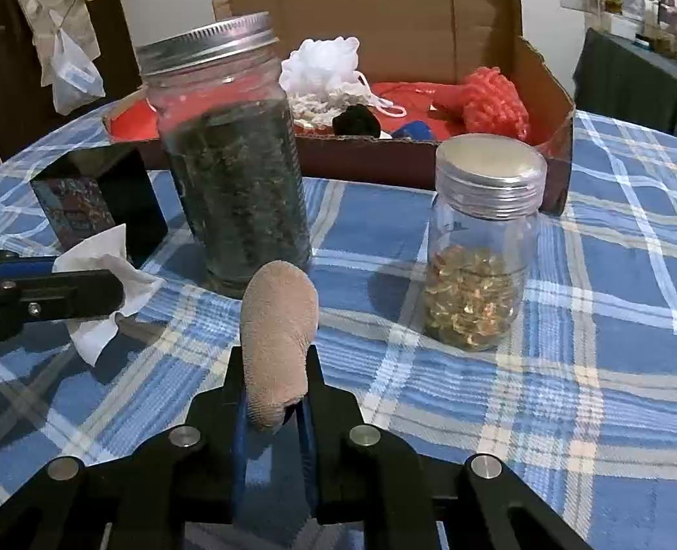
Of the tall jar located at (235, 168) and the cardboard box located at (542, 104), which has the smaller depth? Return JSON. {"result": "tall jar"}
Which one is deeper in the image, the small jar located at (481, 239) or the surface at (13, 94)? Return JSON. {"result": "surface at (13, 94)"}
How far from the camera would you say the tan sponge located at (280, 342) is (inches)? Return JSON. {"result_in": 3.9}
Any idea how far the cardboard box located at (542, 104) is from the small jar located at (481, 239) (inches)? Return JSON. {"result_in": 7.8}
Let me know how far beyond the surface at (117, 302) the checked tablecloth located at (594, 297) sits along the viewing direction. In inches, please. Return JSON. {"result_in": 1.2}
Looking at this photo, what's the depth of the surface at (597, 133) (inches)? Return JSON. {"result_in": 12.9}
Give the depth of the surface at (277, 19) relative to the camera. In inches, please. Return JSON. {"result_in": 16.4}
